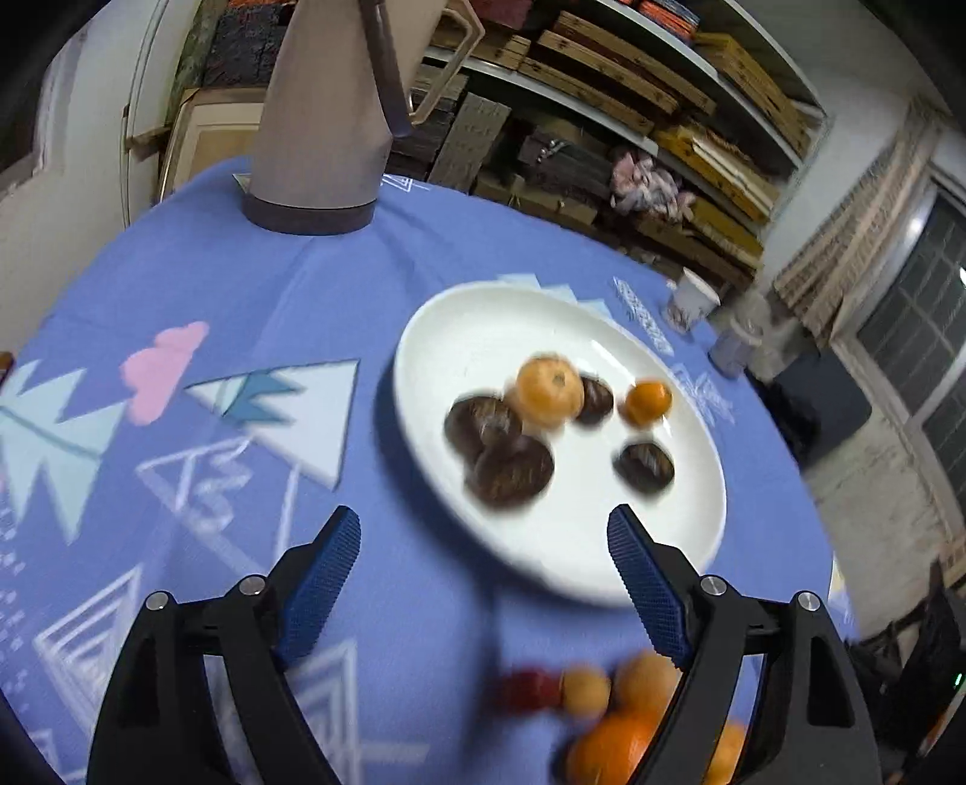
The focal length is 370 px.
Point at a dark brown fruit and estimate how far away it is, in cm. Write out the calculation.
Position in the image: (481, 421)
Edge pixels: (449, 441), (508, 406)
Span in pixels = sqrt((508 - 449)^2 + (441 - 406)^2) = 69 px
Physical span: about 3.8 cm
Distance = focal length * physical span / span in pixels = 370 * 3.8 / 69 = 20.4 cm
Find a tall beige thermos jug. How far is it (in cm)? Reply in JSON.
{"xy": [303, 165], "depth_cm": 26.3}
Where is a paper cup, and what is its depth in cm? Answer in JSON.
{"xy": [692, 301], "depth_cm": 47.8}
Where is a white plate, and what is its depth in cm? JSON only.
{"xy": [468, 342], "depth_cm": 26.9}
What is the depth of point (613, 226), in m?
1.310
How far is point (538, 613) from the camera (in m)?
0.169
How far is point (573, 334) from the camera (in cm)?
32.9
